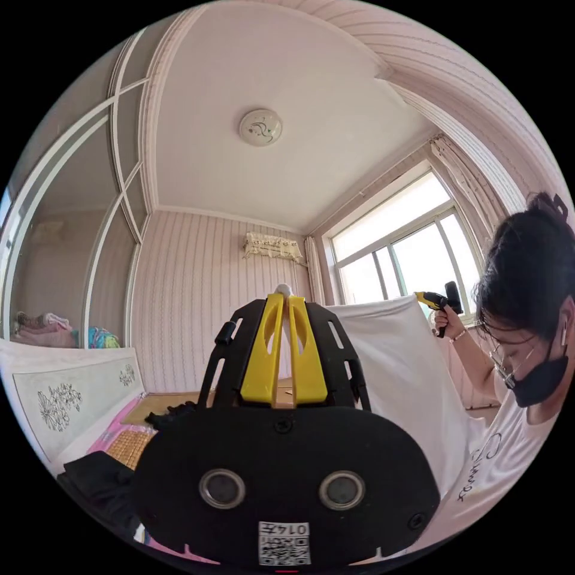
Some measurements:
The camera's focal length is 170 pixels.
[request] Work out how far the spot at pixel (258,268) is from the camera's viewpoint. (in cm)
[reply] about 295.0 centimeters
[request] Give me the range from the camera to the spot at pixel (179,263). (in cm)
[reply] about 225.6 centimeters
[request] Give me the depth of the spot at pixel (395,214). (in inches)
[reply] about 97.6 inches
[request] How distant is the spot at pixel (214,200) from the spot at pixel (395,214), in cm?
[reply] about 317.6 centimeters
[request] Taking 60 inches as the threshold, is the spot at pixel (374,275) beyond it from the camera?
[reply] yes
